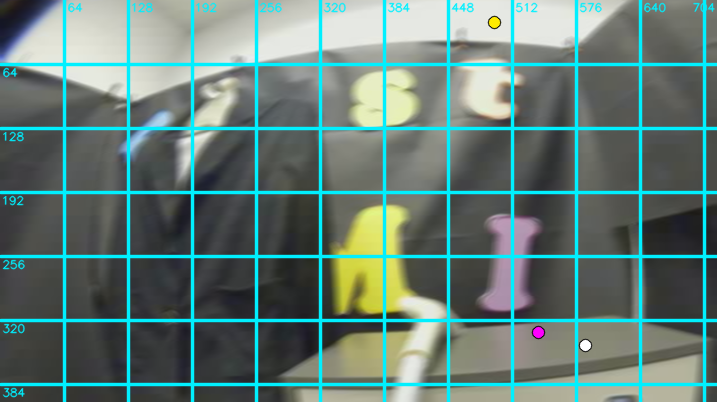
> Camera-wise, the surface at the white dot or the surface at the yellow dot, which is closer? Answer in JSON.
{"value": "surface at the white dot"}
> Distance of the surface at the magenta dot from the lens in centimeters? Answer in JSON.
{"value_cm": 49.3}
